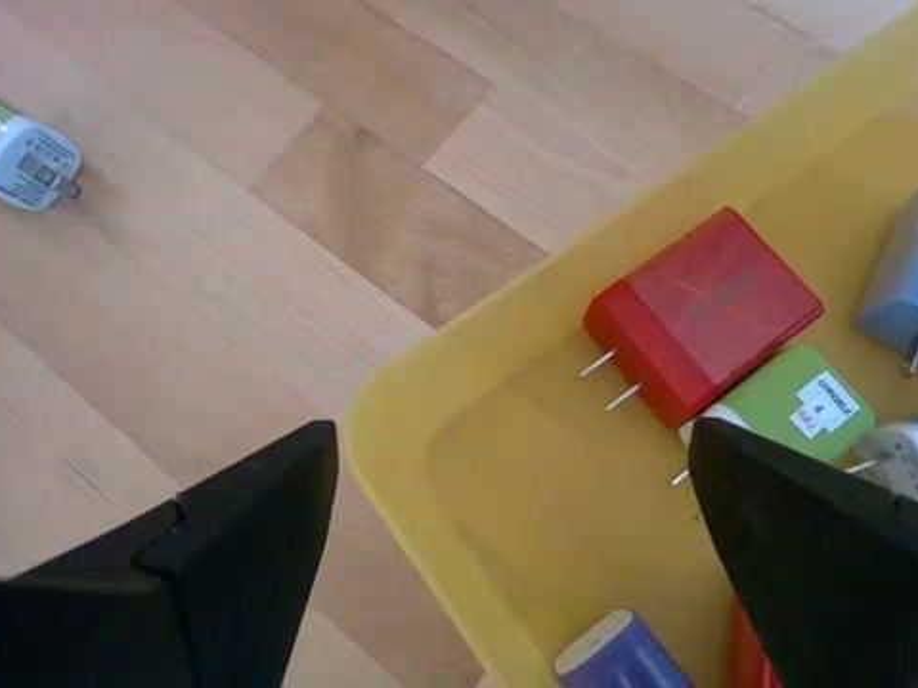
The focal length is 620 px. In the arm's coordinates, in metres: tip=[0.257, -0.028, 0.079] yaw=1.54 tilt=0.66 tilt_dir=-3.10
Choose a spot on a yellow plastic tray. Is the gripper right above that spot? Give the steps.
Yellow plastic tray: pixel (546, 528)
Going straight down, the gripper lands at: (515, 487)
Offset right in the picture ≈ 0.009 m
Offset up in the picture ≈ -0.013 m
Picture right, in the arm's axes = (cos(yaw), sin(yaw)) = (cos(1.54), sin(1.54)) = (0.031, 1.000)
Picture up, in the arm's axes = (-sin(yaw), cos(yaw)) = (-1.000, 0.031)
Move = offset right × picture right + offset up × picture up = 0.009 × (0.031, 1.000) + (-0.013) × (-1.000, 0.031) = (0.013, 0.009) m
Target = tip + move = (0.257, -0.028) + (0.013, 0.009) = (0.270, -0.019) m
Length of the move = √(0.013² + 0.009²) = 0.016 m
Lined up (within 0.02 m)? 0.016 < 0.02, so yes
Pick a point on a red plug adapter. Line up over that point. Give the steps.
Red plug adapter: pixel (689, 323)
Going straight down, the gripper lands at: (515, 487)
Offset right in the picture ≈ 0.052 m
Offset up in the picture ≈ 0.046 m
Picture right, in the arm's axes = (cos(yaw), sin(yaw)) = (cos(1.54), sin(1.54)) = (0.031, 1.000)
Picture up, in the arm's axes = (-sin(yaw), cos(yaw)) = (-1.000, 0.031)
Move = offset right × picture right + offset up × picture up = 0.052 × (0.031, 1.000) + 0.046 × (-1.000, 0.031) = (-0.044, 0.053) m
Target = tip + move = (0.257, -0.028) + (-0.044, 0.053) = (0.213, 0.025) m
Length of the move = √((-0.044)² + 0.053²) = 0.069 m
Lined up already (within 0.02 m)? 0.069 ≥ 0.02, so no
